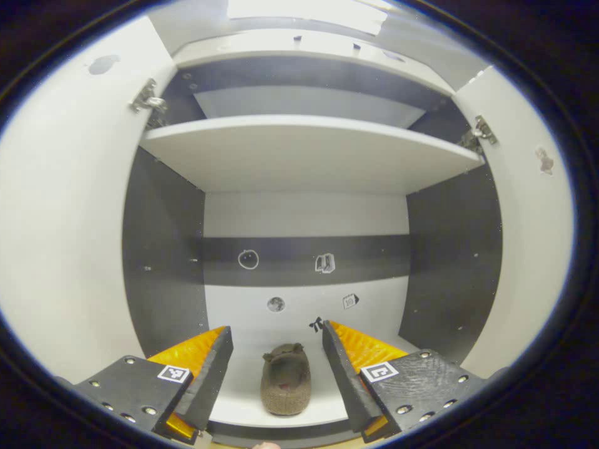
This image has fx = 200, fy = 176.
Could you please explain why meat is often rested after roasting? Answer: Resting lets the juices settle back through the meat, so less is lost when it is carved.
Pick the farther one: the metal hinge located at (146, 99) or the spot at (276, 211). Answer: The spot at (276, 211) is the farther one.
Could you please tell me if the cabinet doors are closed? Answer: No, the cabinet doors are open.
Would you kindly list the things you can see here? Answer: I can see an open cabinet with a shelf, doors and metal hinges, a brown shoe, some small stickers or drawings, and two gripper jaws with orange parts and square markers.
Roughly how far is the metal hinge located at (146, 99) from the open shoe cabinet located at (164, 268) in the actual scene, in meters? Answer: That's roughly 0.253m.
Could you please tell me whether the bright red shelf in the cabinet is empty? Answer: The shelf is actually white rather than red, and nothing can be seen resting on it.
Which sits in front relative to the camera, the open shoe cabinet located at (164, 268) or the spot at (289, 265)? Answer: Closer: the open shoe cabinet located at (164, 268)
